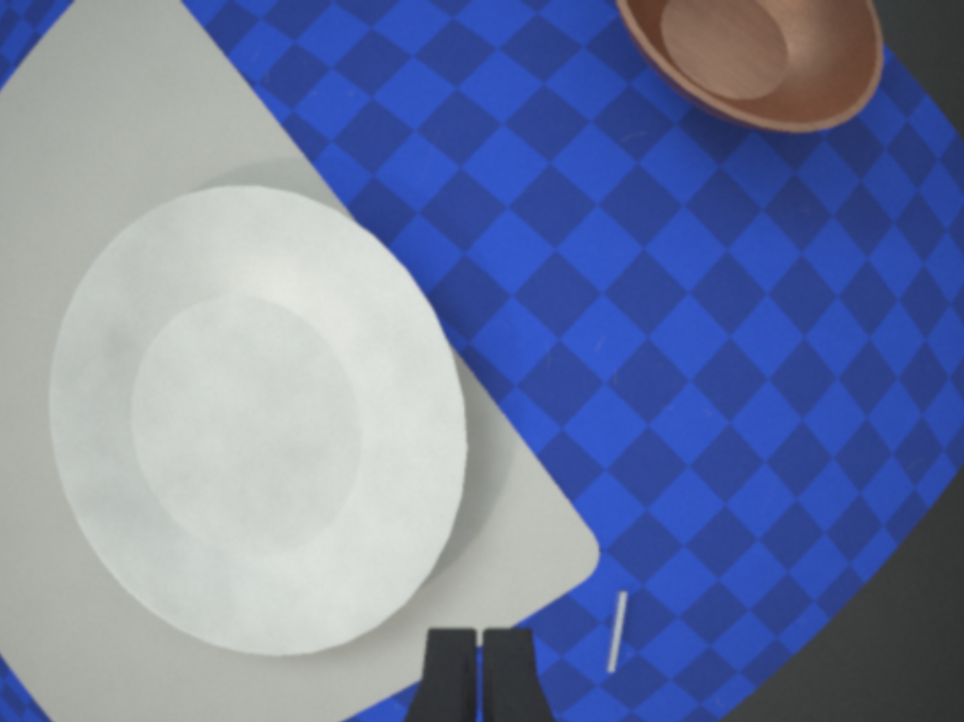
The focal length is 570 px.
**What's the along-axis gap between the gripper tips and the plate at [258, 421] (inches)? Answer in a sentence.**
The gripper's remaining advance to be level with the plate at [258, 421] is 5.3 inches.

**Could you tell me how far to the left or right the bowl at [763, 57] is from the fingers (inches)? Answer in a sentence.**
To be in line with the bowl at [763, 57], the fingertips should slide 4.6 inches right.

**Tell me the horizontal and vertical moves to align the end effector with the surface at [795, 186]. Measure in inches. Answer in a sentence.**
Pointing the fingers straight at the surface at [795, 186] calls for a shift of 5.1 inches right and 3.7 inches up.

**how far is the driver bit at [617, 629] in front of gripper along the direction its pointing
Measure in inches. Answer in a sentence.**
Moving straight along its axis, the tool tip reaches the level of the driver bit at [617, 629] after 4.4 inches.

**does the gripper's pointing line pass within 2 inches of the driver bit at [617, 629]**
No

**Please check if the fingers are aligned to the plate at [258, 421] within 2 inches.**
No

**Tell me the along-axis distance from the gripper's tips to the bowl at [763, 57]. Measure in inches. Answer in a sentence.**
Moving straight along its axis, the tool tip reaches the level of the bowl at [763, 57] after 5.7 inches.

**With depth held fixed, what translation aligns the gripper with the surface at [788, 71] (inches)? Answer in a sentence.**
Aligning the claw with the surface at [788, 71] in the gripper frame takes 5.0 inches right and 5.7 inches up.

